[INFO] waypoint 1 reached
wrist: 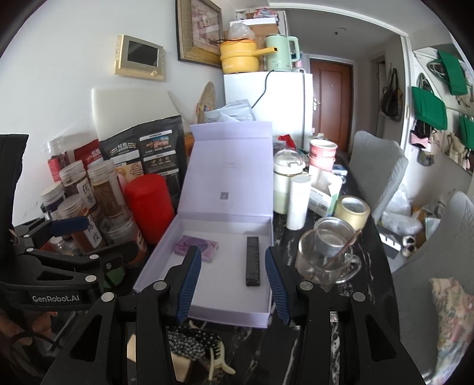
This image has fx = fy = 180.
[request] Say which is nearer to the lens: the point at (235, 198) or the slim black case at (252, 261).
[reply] slim black case at (252, 261)
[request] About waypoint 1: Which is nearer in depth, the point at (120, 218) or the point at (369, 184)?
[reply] point at (120, 218)
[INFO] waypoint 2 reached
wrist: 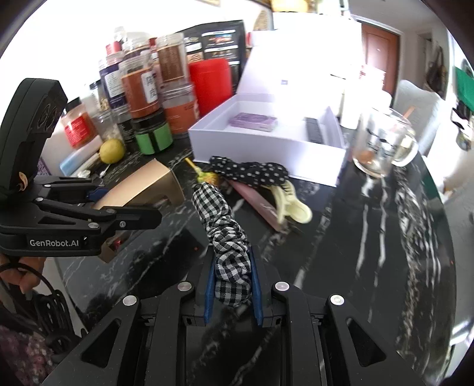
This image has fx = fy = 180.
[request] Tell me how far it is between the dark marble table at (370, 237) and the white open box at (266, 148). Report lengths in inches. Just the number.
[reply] 6.8
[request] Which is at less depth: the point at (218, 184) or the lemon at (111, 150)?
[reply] point at (218, 184)
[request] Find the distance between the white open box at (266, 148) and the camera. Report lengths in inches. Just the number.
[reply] 9.0
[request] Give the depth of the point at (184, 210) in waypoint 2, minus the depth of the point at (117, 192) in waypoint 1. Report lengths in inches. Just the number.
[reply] -3.0
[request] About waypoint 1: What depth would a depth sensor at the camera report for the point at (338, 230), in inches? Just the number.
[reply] 14.6
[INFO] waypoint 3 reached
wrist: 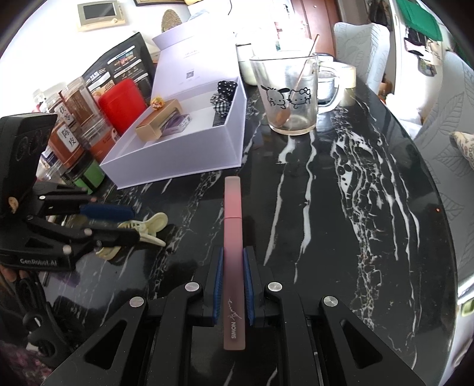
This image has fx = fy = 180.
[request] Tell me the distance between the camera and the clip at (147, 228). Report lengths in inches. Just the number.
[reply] 6.9
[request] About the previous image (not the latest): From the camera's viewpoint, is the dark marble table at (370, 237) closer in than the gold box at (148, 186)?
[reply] No
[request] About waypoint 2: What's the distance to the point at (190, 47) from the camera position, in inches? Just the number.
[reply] 13.6
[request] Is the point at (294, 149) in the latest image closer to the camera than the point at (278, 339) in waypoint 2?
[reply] No
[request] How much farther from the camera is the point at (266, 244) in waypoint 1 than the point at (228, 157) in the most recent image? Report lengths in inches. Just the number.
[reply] 7.2
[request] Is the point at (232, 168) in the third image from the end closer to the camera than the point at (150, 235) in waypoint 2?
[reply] No
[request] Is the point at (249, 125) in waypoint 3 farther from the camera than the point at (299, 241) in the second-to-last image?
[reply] Yes
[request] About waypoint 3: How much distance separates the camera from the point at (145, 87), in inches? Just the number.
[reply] 14.9
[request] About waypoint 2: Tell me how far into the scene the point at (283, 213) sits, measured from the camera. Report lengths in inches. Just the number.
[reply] 6.5
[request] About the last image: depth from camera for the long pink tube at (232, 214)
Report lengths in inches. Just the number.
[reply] 5.3
